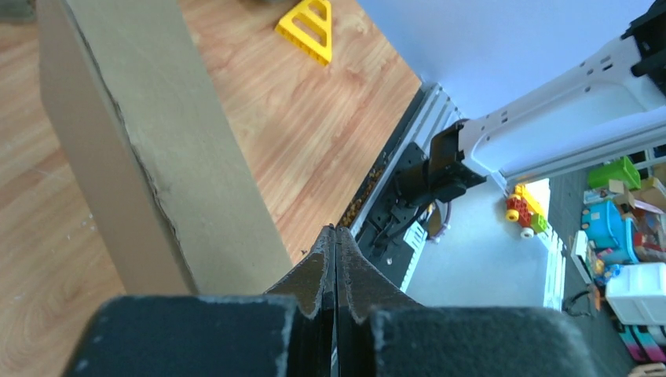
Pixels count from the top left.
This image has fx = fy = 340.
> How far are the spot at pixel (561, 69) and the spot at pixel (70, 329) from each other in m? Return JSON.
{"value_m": 0.796}
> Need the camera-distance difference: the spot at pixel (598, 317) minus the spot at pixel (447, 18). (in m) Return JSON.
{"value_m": 2.320}
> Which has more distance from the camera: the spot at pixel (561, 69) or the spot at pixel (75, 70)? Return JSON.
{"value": "spot at pixel (561, 69)"}
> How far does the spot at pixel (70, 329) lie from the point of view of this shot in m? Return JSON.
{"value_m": 0.273}
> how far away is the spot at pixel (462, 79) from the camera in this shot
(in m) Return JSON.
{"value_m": 0.723}
